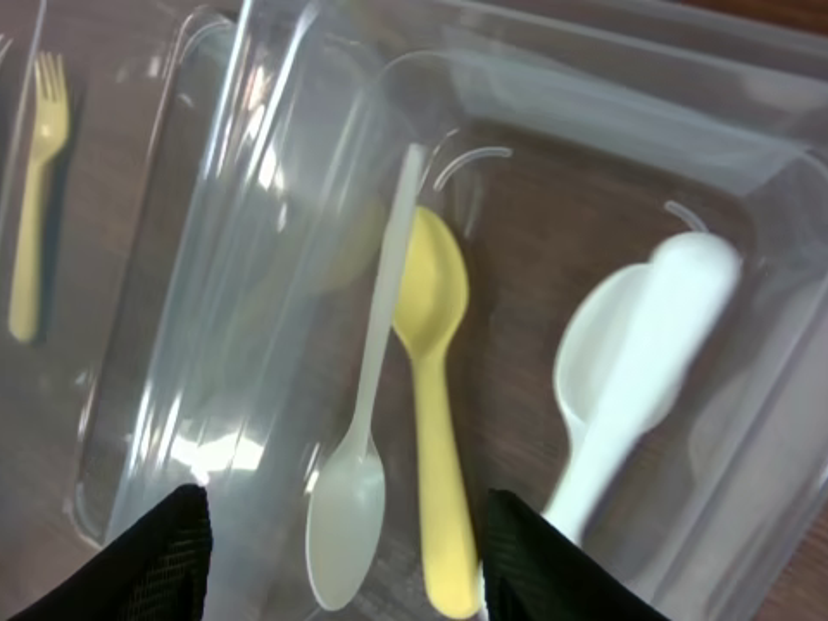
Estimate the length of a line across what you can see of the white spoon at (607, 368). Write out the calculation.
Real size ≈ 3.9 cm
Endpoints: (562, 345), (670, 402)
Size in pixels = √((670 − 562)² + (402 − 345)²) = 122 px
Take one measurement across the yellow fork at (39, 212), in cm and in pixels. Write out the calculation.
Real size ≈ 16.1 cm
Endpoints: (26, 342), (55, 55)
Size in pixels = √((55 − 26)² + (342 − 55)²) = 288 px
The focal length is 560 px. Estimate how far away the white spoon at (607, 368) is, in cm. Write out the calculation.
Distance = focal length × real size ÷ size in pixels = 560 × 3.9 ÷ 122 = 17.9 cm
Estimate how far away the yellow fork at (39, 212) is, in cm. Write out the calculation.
Distance = focal length × real size ÷ size in pixels = 560 × 16.1 ÷ 288 = 31.3 cm
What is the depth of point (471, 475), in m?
0.220
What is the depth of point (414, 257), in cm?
21.0
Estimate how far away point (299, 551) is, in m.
0.257
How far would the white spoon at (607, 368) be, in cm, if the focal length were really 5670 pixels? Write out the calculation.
Distance = focal length × real size ÷ size in pixels = 5670 × 3.9 ÷ 122 = 181.3 cm
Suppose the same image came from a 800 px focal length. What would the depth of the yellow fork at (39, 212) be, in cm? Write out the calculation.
Distance = focal length × real size ÷ size in pixels = 800 × 16.1 ÷ 288 = 44.7 cm
